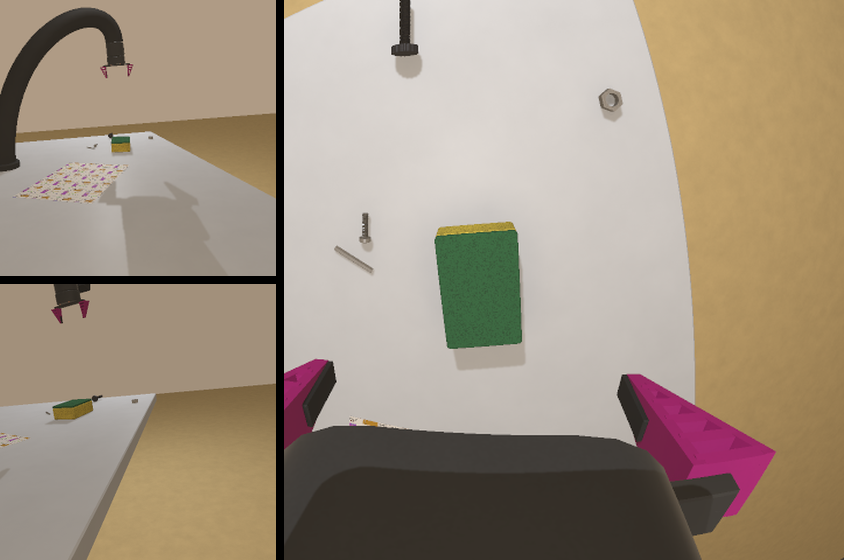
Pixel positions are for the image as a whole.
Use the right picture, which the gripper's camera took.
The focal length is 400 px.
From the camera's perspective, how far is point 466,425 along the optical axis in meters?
0.450

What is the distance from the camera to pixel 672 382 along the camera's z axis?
49.2cm

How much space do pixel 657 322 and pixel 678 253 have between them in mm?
82

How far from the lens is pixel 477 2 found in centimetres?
29.7

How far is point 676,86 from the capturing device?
980mm

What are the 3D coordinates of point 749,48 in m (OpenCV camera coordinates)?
(0.585, -0.669, 0.982)

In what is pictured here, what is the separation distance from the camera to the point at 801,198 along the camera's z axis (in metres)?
1.191

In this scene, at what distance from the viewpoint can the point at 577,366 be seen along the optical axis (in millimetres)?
451

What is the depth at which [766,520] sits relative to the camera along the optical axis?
6.429 feet

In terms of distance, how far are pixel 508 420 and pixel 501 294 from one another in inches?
7.34

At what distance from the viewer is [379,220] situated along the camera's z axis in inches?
13.65

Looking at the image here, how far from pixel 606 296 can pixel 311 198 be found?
0.317 meters

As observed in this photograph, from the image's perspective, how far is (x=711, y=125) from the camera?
1038mm

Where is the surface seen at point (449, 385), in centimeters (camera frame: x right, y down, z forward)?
(-12.5, 11.9, 42.6)

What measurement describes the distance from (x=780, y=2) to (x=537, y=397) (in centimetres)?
134.5

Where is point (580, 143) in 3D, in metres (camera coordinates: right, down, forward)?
(0.018, -0.128, 0.365)
